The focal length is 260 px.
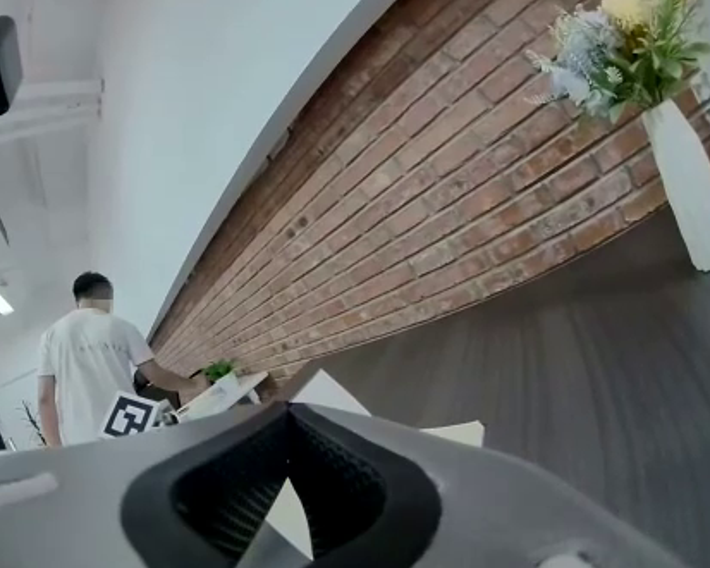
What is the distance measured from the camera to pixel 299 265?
2.868 feet

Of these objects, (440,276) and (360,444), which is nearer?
(360,444)

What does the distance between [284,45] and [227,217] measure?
2.259 ft

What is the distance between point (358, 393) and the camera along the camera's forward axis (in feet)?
1.882

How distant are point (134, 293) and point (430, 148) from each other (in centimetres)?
220.1

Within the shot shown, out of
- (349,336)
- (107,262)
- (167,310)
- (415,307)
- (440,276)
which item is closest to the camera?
(440,276)

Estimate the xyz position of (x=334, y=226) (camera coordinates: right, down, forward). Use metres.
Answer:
(-0.057, -0.169, 0.753)

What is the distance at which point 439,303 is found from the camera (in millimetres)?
696

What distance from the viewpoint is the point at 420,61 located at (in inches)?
18.97

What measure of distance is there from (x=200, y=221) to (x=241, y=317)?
0.532 m

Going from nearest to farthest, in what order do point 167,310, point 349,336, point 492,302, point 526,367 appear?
point 526,367 < point 492,302 < point 349,336 < point 167,310

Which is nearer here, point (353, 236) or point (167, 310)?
point (353, 236)

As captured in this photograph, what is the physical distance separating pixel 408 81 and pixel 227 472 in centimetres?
70.4

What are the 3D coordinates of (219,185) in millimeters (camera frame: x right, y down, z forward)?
(-422, -322, 719)

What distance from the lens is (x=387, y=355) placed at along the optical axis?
67.6 centimetres

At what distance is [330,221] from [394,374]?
452 mm

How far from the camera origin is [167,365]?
7.881 feet

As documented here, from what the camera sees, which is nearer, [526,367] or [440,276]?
[526,367]

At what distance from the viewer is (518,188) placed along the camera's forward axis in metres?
0.513

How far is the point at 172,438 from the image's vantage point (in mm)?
60

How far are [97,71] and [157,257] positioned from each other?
1.399 metres

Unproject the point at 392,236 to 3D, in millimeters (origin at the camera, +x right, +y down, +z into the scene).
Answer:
(100, -122, 685)

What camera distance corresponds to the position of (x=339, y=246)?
30.36 inches
